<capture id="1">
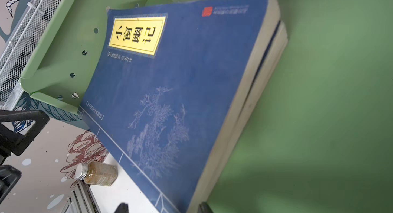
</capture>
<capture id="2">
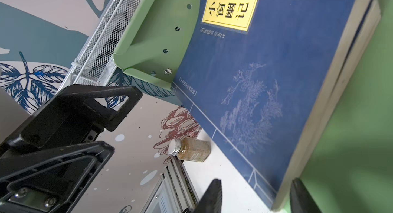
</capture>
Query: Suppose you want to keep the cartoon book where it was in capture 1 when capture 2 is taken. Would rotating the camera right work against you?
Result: No.
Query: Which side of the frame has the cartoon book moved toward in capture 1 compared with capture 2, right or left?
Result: Left.
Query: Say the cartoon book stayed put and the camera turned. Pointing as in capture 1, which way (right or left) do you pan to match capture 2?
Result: Left.
